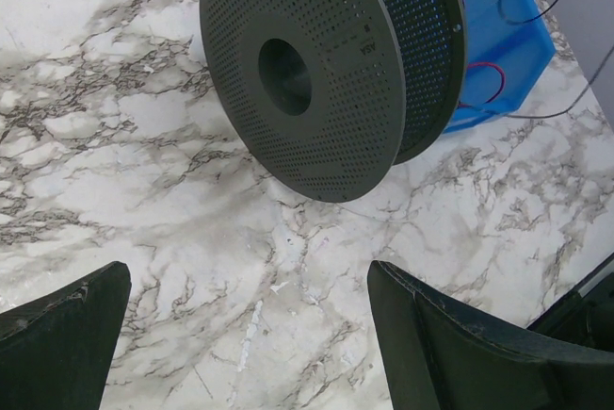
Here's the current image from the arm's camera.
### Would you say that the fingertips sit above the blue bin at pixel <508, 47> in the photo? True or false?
False.

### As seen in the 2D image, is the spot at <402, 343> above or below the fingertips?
In the 2D image, the spot at <402, 343> is below the fingertips.

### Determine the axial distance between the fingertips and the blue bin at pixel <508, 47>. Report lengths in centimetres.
About 33.9 cm, forward only.

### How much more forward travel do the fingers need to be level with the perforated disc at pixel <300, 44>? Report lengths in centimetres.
Close to 16.7 cm.

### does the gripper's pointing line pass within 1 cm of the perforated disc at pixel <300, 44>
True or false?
False

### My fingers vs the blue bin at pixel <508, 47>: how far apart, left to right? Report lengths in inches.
10.5 in right, approximately.

